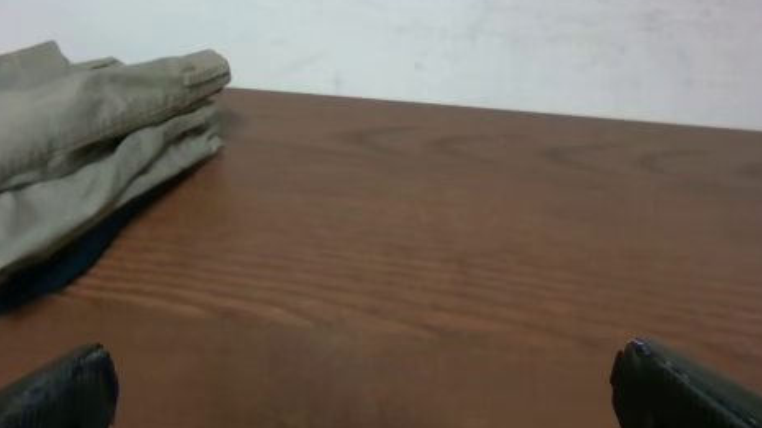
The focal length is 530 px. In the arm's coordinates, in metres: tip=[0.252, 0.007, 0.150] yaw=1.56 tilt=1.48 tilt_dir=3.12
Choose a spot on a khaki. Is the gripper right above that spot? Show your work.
Khaki: at (18, 154)
Going straight down, the gripper lands: below the image
Gap right in the image ≈ -0.201 m
Gap up in the image ≈ 0.213 m
Image right, in the arm's axes = (cos(yaw), sin(yaw)) = (cos(1.56), sin(1.56)) = (0.011, 1.000)
Image up, in the arm's axes = (-sin(yaw), cos(yaw)) = (-1.000, 0.011)
Move = gap right · image right + gap up · image up = -0.201 · (0.011, 1.000) + 0.213 · (-1.000, 0.011) = (-0.215, -0.199) m
Target = tip + move = (0.252, 0.007) + (-0.215, -0.199) = (0.037, -0.192) m
Length of the move = √((-0.215)² + (-0.199)²) = 0.293 m
Lined up (within 0.02 m)? 0.293 ≥ 0.02, so no
